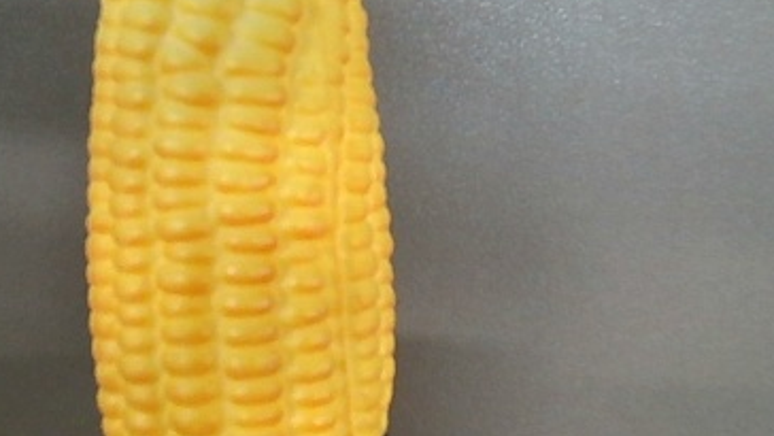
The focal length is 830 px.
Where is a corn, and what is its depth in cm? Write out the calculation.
Position in the image: (239, 275)
Edge pixels: (90, 166), (383, 166)
Size in pixels = 383 - 90 = 293 px
True size ≈ 3.9 cm
Depth = focal length × true size / size in pixels = 830 × 3.9 / 293 = 11.0 cm
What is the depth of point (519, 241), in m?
0.170
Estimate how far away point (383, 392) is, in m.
0.117
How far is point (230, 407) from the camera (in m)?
0.106
